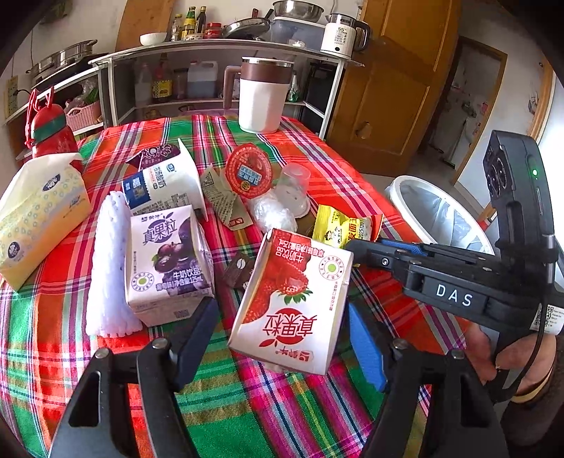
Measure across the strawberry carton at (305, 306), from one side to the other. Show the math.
Physical size ≈ 5.1 cm
Opposite edges: (246, 287), (342, 319)
Size in the image = sqrt((342 - 246)^2 + (319 - 287)^2) = 101 px
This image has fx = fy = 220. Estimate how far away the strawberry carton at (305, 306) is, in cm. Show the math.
Depth = focal length * physical size / size in the image = 220 * 5.1 / 101 = 11.1 cm
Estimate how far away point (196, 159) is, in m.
0.25
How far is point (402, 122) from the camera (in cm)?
112.1
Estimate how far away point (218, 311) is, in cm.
10.8
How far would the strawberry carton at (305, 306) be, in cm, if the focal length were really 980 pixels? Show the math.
Depth = focal length * physical size / size in the image = 980 * 5.1 / 101 = 49.5 cm
